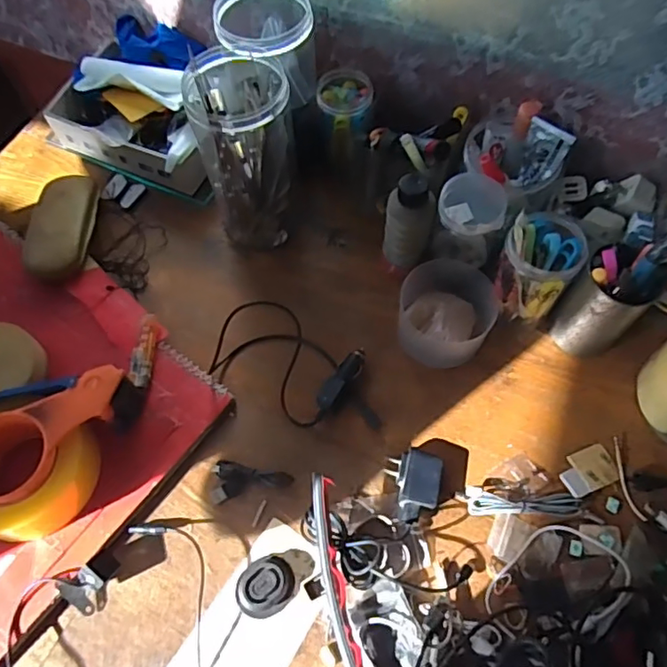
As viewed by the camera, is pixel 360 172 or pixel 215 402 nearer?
pixel 215 402

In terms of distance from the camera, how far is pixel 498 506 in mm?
509

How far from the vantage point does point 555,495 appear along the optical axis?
1.686 ft

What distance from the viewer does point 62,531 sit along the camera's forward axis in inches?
19.44

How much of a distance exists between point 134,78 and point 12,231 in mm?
235

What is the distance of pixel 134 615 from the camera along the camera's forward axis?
47.7 cm

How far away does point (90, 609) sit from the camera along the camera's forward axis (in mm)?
474

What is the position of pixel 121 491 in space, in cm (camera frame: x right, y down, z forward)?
(-19.6, 14.6, 51.6)

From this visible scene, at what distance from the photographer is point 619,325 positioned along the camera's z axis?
524mm

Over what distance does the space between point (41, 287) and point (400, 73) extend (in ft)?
1.512

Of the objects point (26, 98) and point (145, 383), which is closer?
point (145, 383)

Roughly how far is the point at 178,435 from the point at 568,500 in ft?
1.200

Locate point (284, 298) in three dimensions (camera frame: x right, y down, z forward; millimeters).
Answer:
(-57, -40, 644)

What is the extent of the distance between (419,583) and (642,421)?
0.896 feet

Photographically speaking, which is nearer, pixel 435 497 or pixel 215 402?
pixel 435 497

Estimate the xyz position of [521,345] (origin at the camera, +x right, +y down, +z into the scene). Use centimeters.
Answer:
(19.9, 1.3, 59.4)

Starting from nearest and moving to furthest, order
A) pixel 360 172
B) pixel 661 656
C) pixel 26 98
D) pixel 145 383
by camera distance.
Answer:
pixel 661 656 < pixel 145 383 < pixel 360 172 < pixel 26 98

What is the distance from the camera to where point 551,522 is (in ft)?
1.667

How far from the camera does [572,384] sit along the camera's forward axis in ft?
1.888

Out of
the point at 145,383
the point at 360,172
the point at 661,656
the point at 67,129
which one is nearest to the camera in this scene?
the point at 661,656

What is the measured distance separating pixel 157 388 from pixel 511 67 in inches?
19.04

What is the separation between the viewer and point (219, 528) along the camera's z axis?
51.6 cm

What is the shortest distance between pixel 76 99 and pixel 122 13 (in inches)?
4.89
